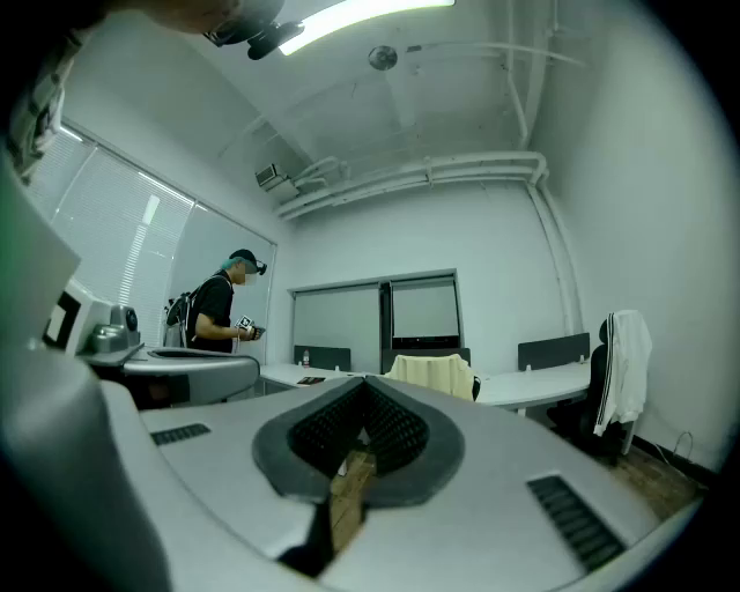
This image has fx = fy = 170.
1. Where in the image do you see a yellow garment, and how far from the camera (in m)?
(433, 376), 0.7 m
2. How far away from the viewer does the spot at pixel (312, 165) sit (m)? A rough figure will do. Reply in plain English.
About 1.9 m.
